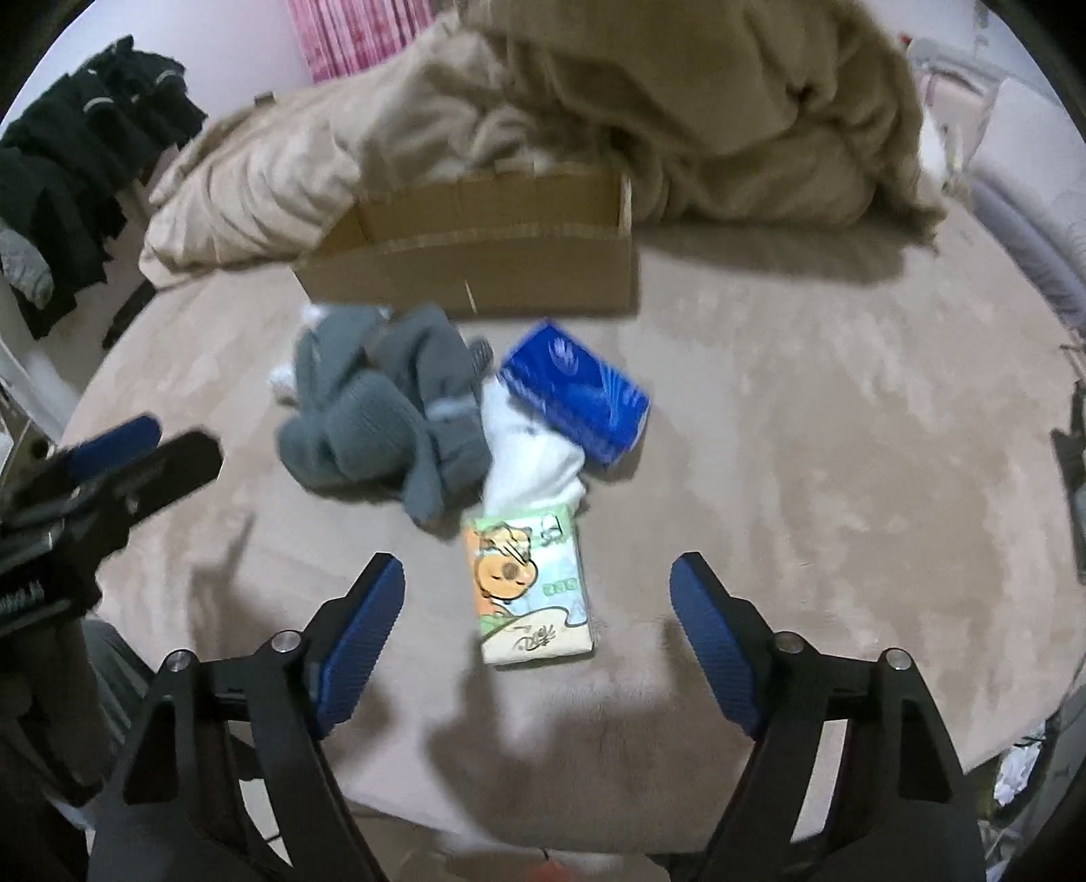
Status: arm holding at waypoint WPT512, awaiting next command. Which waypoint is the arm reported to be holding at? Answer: WPT512
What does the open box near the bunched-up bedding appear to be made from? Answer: Cardboard
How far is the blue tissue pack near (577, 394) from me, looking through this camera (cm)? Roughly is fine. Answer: about 20 centimetres
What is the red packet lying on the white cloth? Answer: It's blue, not red; it looks like a tissue pack.
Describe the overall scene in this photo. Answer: Black gripper jaws with blue pads reach over a beige, bed-like surface. Two small packets, a white cloth item and a bundle of grey fabric lie in the middle, with an open box behind them. Rumpled tan bedding is piled at the back, and dark clothes hang on the left.
